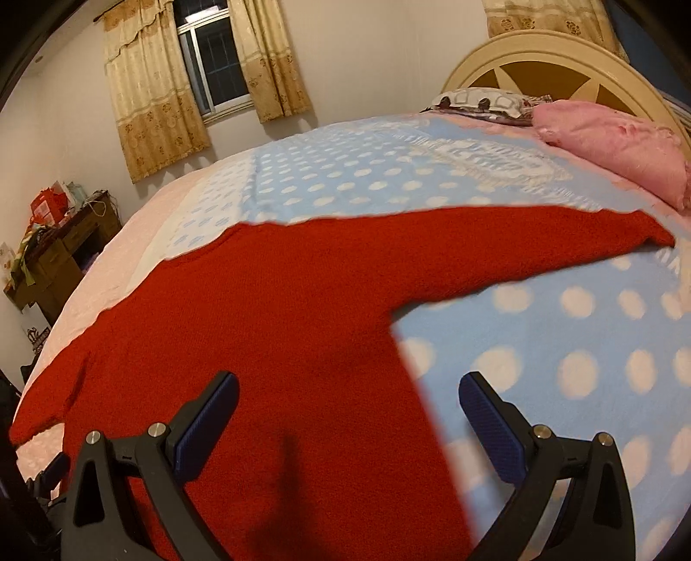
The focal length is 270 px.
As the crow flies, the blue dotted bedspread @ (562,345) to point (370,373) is 12.7 cm.
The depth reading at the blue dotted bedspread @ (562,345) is 12.8 cm.
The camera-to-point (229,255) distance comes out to 28.9 cm.
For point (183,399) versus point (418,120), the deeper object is point (418,120).
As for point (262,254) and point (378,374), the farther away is point (262,254).
